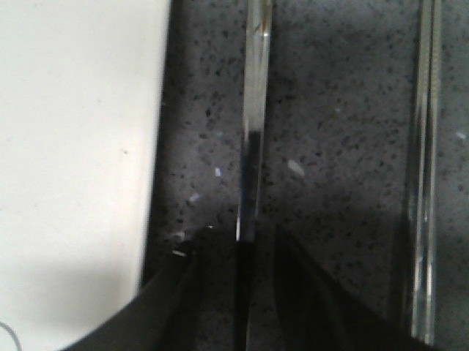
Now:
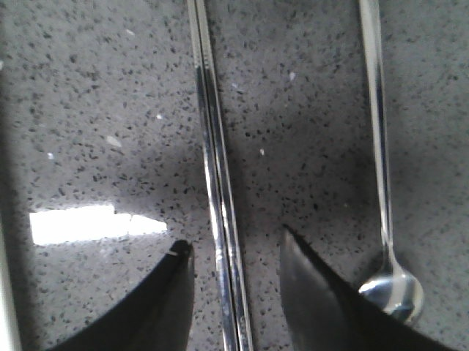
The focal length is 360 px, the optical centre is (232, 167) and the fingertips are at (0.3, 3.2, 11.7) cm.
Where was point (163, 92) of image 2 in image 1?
[368, 118]
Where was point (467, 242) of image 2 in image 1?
out of view
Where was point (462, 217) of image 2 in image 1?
out of view
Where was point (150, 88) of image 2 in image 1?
[354, 111]
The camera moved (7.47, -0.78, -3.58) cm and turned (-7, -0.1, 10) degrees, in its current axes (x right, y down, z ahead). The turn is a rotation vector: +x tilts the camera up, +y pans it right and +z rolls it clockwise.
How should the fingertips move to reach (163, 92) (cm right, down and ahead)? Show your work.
Same point in image 1: (368, 118)
Lens distortion: small
Without the rotation = (368, 118) rotated by (7, 0.1, -10) degrees = (358, 48)
Parallax in x = 358 − 163 = 195 px
Pixels from centre = 358 − 232 = 126 px
Depth = (focal length × move right − pixels from centre × move ahead) ÷ parallax = (360 × 7.47 − 126 × (-3.58)) ÷ 195 = (2689.2 − (-451.08)) ÷ 195 = 3140.28 ÷ 195 = 16.1 cm
Right of the camera = (x − centre x) × depth ÷ focal length = (163 − 232) × 16.1 ÷ 360 = -3.1 cm
Down from the camera = (y − centre y) × depth ÷ focal length = (92 − 167) × 16.1 ÷ 360 = -3.4 cm
Offset = (right, down, depth) − fingertips = (-3.1, -3.4, 16.1) − (0.3, 3.2, 11.7) = (-3.4, -6.6, 4.4) cm
Would closing now pinch that exact spot? no
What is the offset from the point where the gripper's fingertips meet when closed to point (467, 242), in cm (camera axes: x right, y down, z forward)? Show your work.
Same point in image 1: out of view, so can't triangulate
Depth ≈ 18.2 cm
Right of the camera ≈ 11.7 cm
Down from the camera ≈ 3.8 cm
Offset = (right, down, depth) − fingertips = (11.7, 3.8, 18.2) − (0.3, 3.2, 11.7) = (11.4, 0.6, 6.5) cm
Would closing now pinch that exact spot? no
